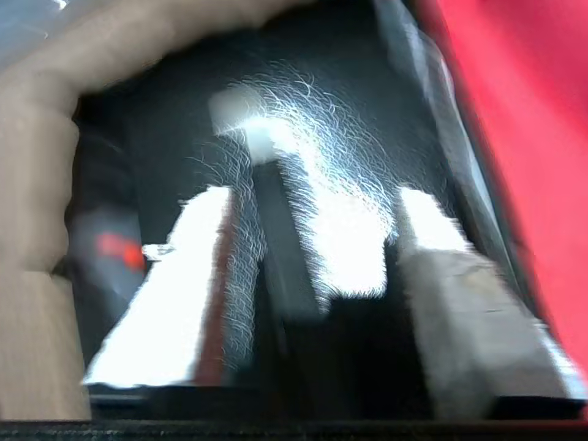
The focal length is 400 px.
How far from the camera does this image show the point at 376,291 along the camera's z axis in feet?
0.644

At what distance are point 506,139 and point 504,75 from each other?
39 millimetres

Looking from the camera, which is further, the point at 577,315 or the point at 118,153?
the point at 118,153

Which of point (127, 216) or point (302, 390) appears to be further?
point (127, 216)

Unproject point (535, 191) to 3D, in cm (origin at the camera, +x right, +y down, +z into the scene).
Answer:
(12.6, -1.5, 21.2)

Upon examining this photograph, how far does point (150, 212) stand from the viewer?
0.757 ft

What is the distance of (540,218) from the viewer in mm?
208

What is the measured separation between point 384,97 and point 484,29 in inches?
2.77

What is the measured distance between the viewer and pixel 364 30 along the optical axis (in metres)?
0.237

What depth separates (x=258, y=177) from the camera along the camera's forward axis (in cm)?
22.8

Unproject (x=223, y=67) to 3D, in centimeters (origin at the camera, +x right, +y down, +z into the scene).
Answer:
(-4.4, -9.4, 24.4)

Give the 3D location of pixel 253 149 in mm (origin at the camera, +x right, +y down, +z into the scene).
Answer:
(-24, -41, 232)

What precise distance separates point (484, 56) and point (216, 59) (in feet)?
0.520

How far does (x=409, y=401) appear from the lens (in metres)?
0.178

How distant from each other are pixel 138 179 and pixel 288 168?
0.090m

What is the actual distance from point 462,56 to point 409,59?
0.108ft

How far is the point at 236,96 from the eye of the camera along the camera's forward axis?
0.240 meters

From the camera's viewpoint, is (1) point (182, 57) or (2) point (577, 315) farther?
(1) point (182, 57)

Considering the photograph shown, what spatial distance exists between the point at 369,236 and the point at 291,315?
58 mm

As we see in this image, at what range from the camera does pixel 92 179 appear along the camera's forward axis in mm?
231

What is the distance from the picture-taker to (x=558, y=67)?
21.4 centimetres
